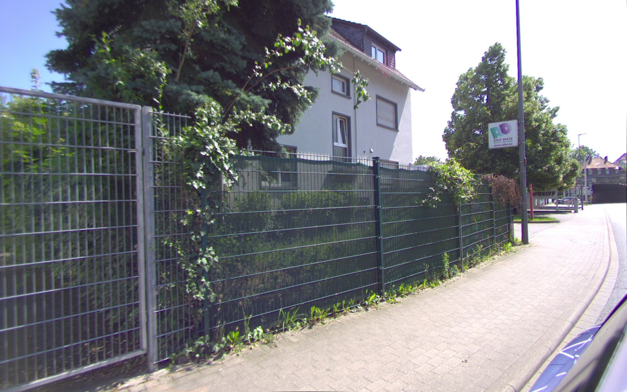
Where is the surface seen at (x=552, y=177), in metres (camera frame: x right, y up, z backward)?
(15.43, 0.91, -20.57)

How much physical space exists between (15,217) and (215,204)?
6.06 m

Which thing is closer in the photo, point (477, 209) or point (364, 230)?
point (364, 230)

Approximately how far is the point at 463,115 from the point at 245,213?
26871mm

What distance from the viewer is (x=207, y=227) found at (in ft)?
9.66

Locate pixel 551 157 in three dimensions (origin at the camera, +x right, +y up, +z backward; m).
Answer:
(16.12, 2.24, -21.59)

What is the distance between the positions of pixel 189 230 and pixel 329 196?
5.50 feet

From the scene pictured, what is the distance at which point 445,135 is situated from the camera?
85.5ft

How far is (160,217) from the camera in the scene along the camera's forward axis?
2714 millimetres

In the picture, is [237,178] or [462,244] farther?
[462,244]

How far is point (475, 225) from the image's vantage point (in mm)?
6861

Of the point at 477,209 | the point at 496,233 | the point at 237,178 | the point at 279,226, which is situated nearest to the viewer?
the point at 237,178

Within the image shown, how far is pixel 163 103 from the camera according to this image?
3.73 metres

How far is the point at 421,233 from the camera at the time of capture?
5125 millimetres

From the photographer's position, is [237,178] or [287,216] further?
[287,216]

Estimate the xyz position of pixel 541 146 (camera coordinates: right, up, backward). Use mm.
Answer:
(16238, 3057, -22691)

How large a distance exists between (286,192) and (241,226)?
2.04 ft

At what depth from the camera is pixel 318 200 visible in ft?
12.5

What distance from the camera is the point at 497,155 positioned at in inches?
871

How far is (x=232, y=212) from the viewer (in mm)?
3146

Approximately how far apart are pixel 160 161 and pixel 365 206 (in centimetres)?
260

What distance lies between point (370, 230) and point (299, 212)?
3.98 ft

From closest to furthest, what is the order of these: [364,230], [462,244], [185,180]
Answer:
[185,180], [364,230], [462,244]
